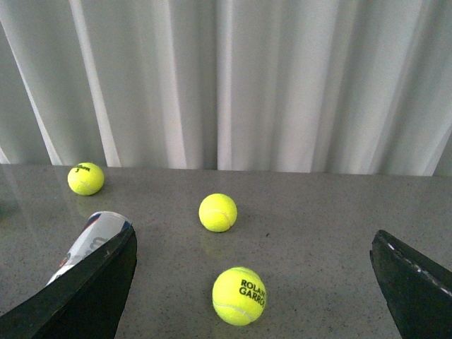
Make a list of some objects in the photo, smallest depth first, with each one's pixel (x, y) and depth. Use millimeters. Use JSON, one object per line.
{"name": "yellow tennis ball", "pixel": [239, 295], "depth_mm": 325}
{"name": "silver can", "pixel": [100, 227], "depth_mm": 386}
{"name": "yellow tennis ball", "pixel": [217, 212], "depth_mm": 472}
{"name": "yellow tennis ball", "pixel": [86, 179], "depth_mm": 569}

